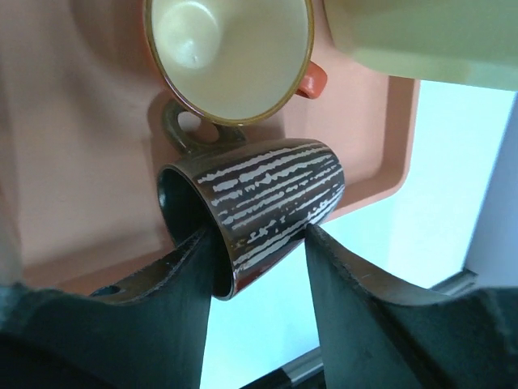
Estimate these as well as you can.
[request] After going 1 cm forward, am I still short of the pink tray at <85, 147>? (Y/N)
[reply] Y
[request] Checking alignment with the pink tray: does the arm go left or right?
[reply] left
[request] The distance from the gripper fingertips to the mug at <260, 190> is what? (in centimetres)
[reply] 3.1 cm
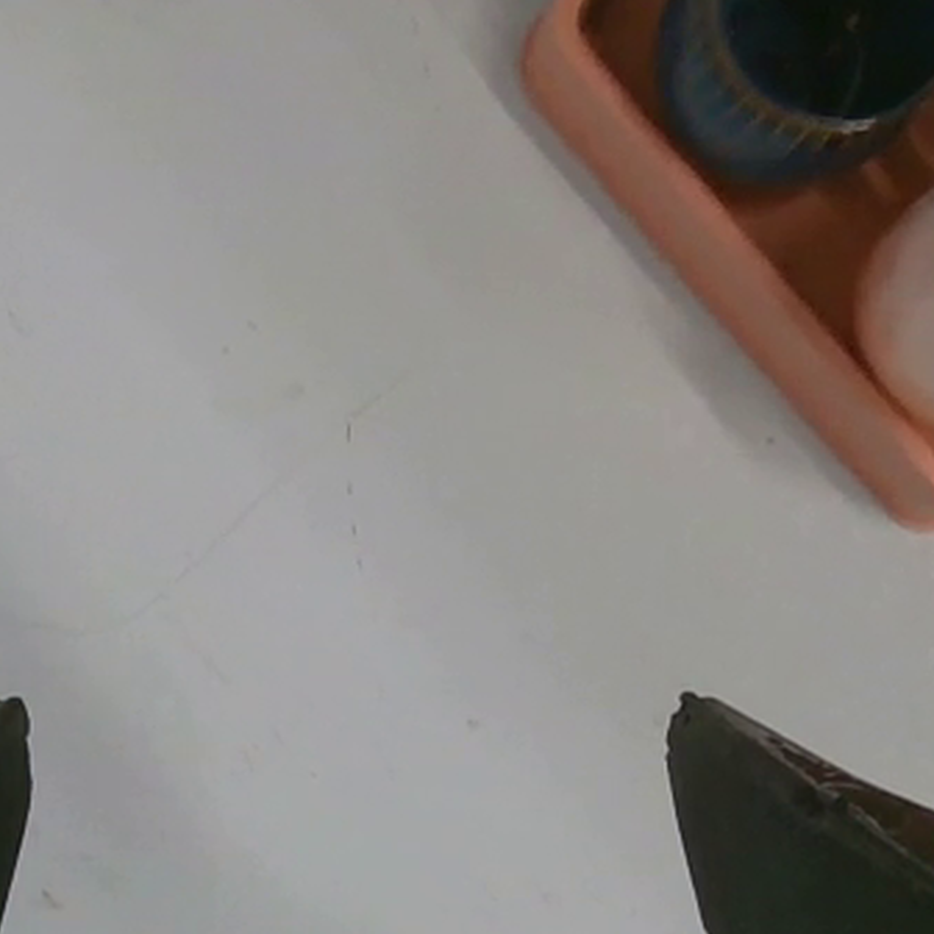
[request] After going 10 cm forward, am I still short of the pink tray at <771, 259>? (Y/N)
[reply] Y
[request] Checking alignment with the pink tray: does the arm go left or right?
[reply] right
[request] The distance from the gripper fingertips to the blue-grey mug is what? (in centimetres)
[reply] 31.6 cm
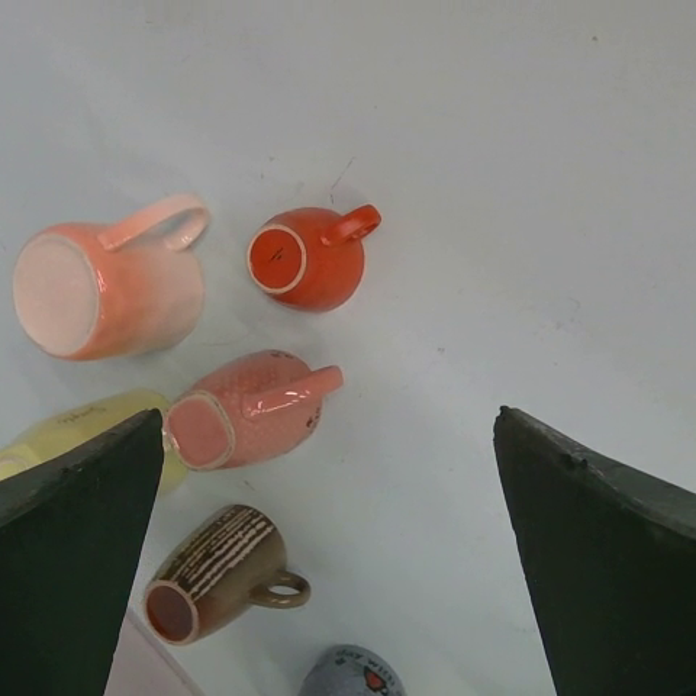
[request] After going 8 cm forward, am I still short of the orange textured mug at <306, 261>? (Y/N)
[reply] Y
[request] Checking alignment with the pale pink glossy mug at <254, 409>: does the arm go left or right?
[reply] left
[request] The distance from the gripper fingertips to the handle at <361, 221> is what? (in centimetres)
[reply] 19.5 cm
